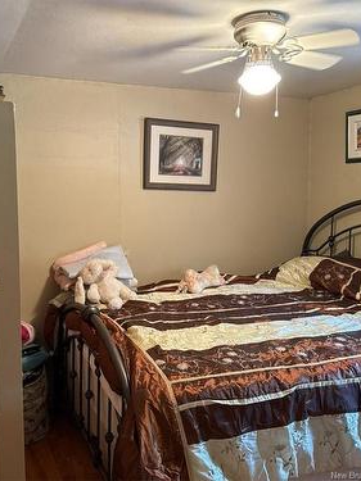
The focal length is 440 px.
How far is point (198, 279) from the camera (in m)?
3.232
